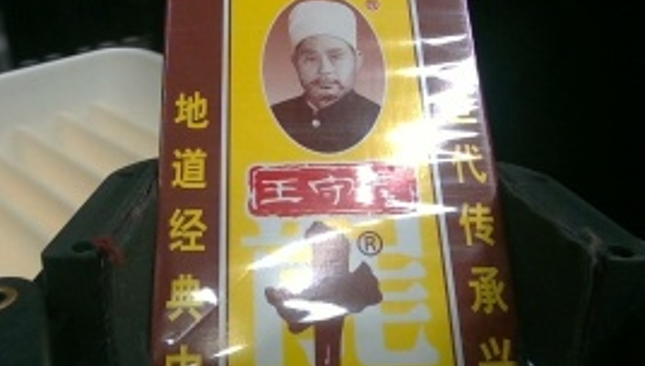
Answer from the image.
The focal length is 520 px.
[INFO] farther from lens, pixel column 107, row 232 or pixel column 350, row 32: pixel column 350, row 32
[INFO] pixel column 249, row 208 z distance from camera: 78 millimeters
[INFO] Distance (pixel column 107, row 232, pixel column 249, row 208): 21 millimeters
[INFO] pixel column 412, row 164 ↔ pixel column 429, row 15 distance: 29 millimeters
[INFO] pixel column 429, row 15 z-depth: 93 millimeters
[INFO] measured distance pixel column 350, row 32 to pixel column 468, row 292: 47 millimeters
